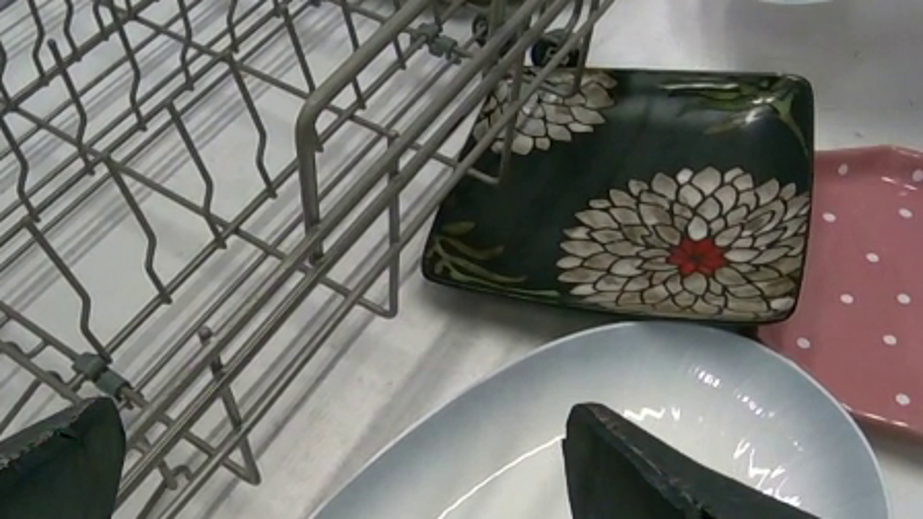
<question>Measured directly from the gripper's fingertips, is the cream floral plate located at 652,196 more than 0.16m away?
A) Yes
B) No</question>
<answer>A)</answer>
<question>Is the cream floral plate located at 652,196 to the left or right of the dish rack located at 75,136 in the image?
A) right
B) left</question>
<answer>A)</answer>
